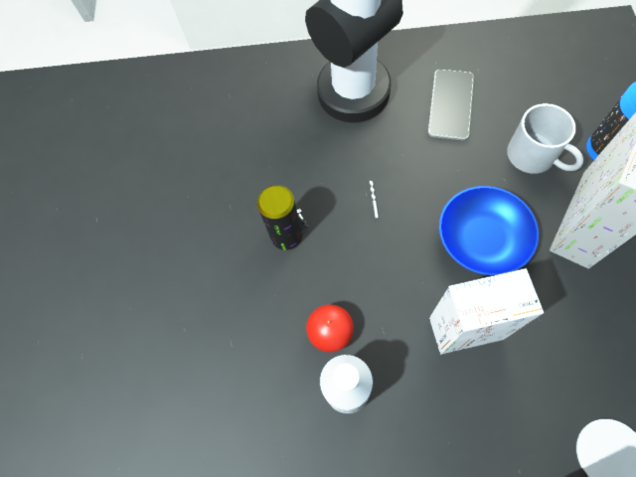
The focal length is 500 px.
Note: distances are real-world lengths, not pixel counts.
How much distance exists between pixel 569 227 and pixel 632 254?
141mm

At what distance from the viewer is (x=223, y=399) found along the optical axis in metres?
0.737

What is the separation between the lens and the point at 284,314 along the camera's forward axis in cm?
77.9

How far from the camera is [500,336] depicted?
2.289ft

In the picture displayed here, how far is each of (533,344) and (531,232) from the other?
0.172 meters

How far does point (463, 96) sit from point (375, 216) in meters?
0.283

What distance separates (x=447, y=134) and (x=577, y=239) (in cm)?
27.9

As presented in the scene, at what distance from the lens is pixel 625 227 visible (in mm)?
642

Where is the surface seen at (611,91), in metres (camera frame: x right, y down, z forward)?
(0.524, -0.261, 0.891)

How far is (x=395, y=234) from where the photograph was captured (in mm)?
817

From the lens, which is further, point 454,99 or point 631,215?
point 454,99

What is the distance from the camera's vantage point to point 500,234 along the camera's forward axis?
0.801m

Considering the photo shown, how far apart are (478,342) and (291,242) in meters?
0.315

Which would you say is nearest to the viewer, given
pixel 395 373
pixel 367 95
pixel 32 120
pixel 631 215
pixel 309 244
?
pixel 631 215

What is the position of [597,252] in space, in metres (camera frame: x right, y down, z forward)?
(0.405, 0.021, 0.724)

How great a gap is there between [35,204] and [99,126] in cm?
18.2

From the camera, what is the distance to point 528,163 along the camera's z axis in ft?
2.691

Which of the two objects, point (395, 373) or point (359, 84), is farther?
point (359, 84)

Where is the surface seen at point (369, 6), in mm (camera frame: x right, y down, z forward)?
(71, -324, 697)

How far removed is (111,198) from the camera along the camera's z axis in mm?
877

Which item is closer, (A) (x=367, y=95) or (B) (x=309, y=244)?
(B) (x=309, y=244)

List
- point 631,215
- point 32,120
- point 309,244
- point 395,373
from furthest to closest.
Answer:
1. point 32,120
2. point 309,244
3. point 395,373
4. point 631,215

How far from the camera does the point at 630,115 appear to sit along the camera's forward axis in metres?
0.731
